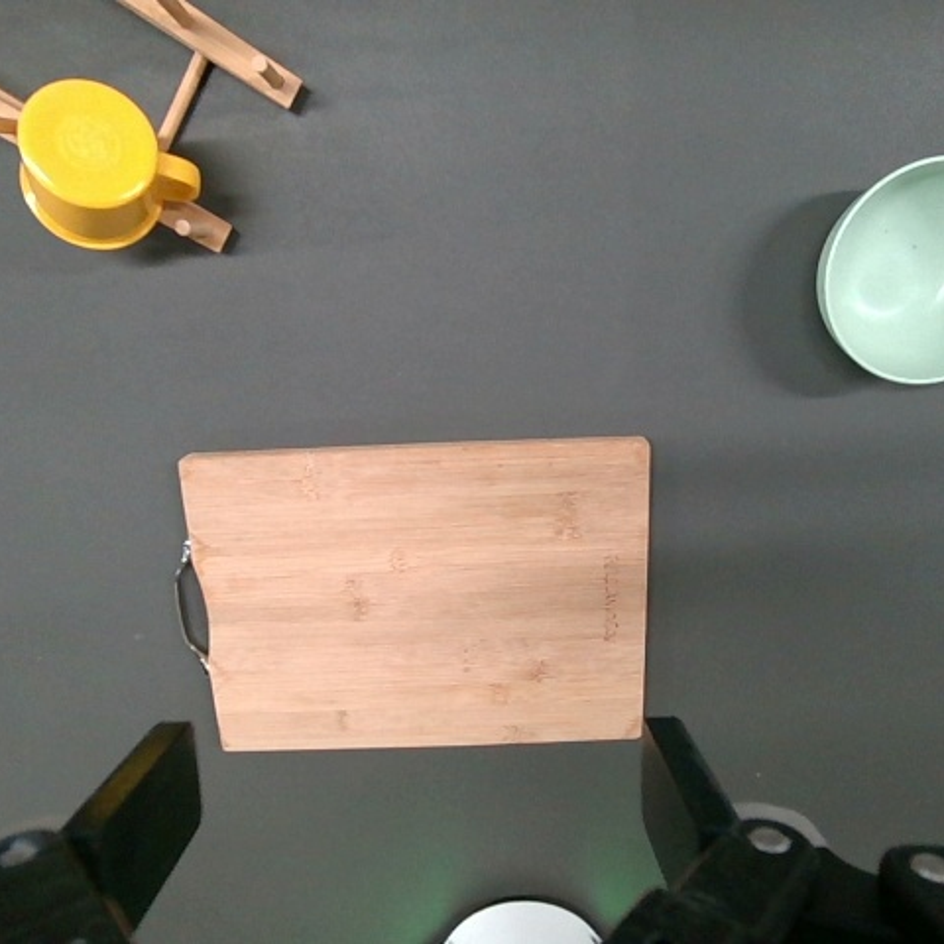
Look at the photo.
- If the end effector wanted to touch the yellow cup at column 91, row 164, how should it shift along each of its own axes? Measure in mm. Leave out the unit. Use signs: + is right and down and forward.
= (-187, -206, 248)
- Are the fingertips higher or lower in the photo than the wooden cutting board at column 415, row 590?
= lower
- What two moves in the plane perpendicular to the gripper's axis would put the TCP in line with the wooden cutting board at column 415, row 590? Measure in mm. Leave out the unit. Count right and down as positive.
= (-30, 54)
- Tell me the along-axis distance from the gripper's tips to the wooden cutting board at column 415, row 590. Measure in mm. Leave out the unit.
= 394
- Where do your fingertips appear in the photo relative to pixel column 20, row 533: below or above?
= below
